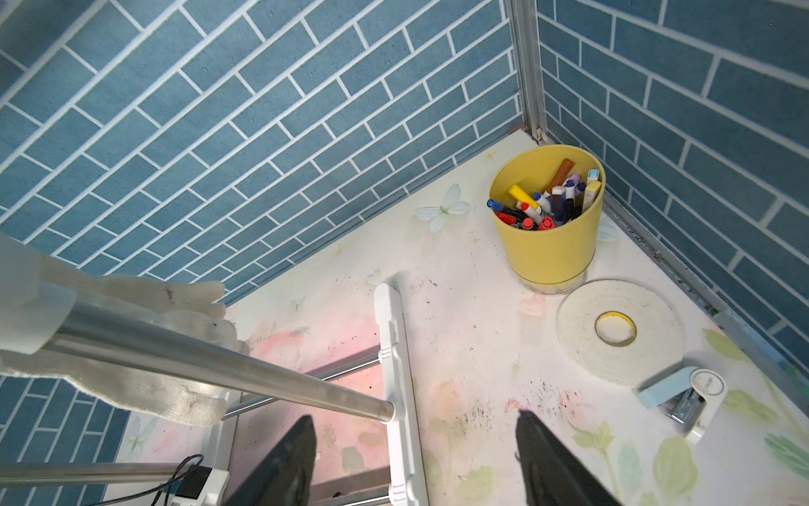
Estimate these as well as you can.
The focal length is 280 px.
Prompt: To slip past the yellow cup without contact, should the gripper travel along the right or left part of the frame?
(A) left
(B) right
Response: A

Prompt: Which direction, right or left, would you tug the white tape roll to get it farther from the middle of the image?
(A) left
(B) right
Response: B

Prompt: Cropping in from just one edge, from which edge, bottom or top, would the yellow cup survive longer than the white tape roll?
(A) bottom
(B) top
Response: A

Prompt: Which of the yellow cup or the white tape roll leaves more empty space between itself and the bottom of the image?
(A) the yellow cup
(B) the white tape roll
Response: A

